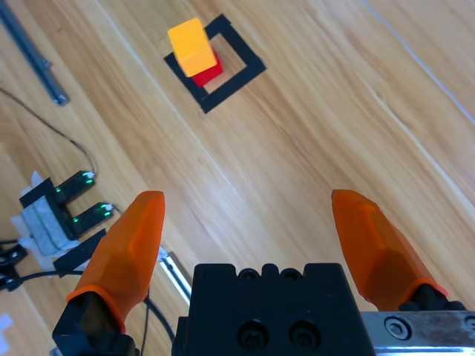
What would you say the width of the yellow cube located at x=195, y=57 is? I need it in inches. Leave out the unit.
1.5
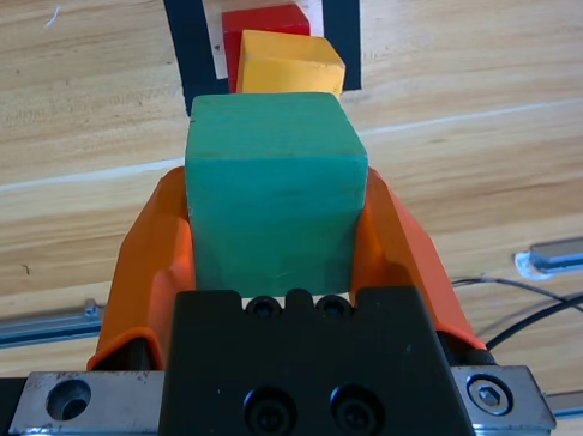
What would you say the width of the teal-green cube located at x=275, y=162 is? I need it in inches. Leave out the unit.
1.6
